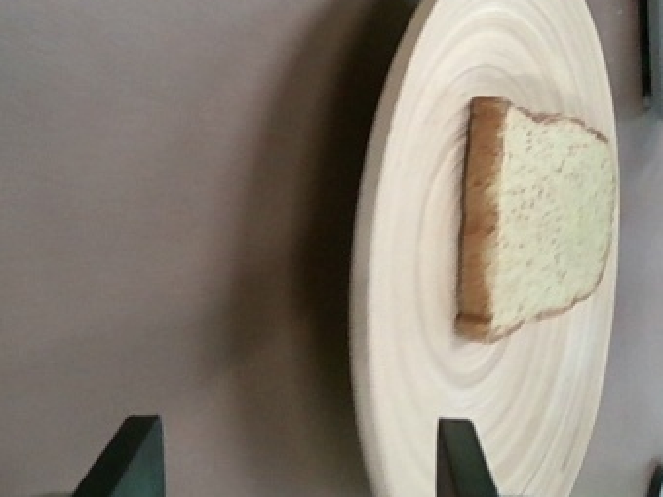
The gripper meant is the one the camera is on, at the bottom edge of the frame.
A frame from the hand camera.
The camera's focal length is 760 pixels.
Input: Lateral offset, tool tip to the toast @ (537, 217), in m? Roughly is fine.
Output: 0.11 m right
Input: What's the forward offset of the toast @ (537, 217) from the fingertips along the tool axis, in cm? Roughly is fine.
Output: 23 cm
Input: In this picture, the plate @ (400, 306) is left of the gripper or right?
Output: right
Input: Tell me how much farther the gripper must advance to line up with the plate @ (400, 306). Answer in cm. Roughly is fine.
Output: 15 cm
